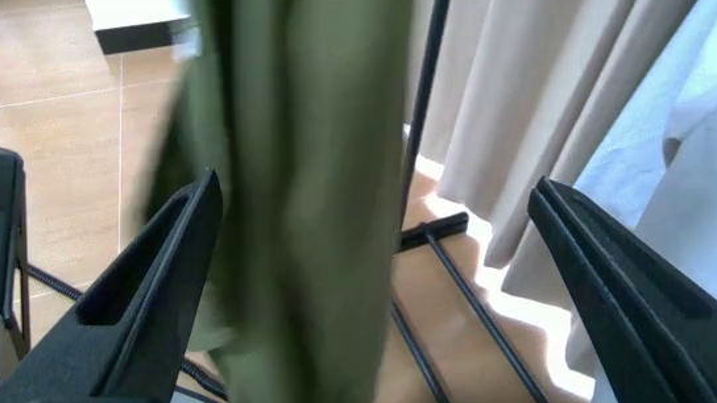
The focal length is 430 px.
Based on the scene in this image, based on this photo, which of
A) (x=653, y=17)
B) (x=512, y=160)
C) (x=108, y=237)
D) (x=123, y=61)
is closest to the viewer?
(x=653, y=17)

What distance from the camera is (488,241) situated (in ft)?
2.946

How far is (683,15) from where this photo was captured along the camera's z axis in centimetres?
43.5

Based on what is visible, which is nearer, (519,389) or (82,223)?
(519,389)

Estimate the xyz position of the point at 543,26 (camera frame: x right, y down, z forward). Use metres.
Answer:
(0.241, -0.227, 0.565)

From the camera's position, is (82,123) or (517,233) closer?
(517,233)

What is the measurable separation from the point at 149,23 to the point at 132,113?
1.596ft

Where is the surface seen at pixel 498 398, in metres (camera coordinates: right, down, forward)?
(0.239, 0.336, 0.724)

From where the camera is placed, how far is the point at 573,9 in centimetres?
52.0

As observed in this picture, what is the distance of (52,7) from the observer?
1.854m

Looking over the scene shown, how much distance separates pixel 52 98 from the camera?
1381mm

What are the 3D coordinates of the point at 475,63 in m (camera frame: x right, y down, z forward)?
(0.206, -0.243, 0.766)

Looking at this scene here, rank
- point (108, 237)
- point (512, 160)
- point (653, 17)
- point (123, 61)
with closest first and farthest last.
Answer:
point (653, 17)
point (512, 160)
point (108, 237)
point (123, 61)

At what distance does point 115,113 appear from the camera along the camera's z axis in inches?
52.41

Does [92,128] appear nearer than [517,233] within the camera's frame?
No

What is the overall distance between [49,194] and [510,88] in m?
1.128

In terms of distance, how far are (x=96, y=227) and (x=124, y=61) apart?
0.821 m

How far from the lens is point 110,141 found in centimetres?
123.8

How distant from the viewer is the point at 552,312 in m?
0.802

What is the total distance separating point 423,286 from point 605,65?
518mm

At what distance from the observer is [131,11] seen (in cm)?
157.6

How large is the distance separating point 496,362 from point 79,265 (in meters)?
0.896

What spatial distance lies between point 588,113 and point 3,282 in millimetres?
625
